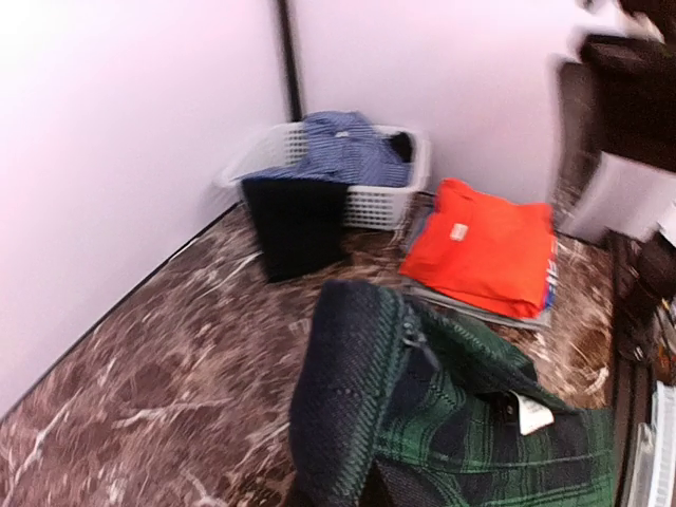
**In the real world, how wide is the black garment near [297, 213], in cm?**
~13.9cm

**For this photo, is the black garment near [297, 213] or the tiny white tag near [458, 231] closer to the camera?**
the tiny white tag

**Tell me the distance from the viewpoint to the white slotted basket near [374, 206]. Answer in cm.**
~56.5cm

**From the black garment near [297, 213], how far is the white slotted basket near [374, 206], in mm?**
~123mm

